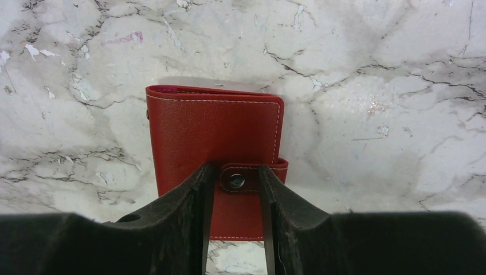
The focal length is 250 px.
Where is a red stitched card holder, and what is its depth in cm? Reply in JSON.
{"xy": [216, 126], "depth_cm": 14.2}
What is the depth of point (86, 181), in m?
0.191
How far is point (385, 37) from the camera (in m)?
0.121
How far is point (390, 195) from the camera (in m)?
0.160
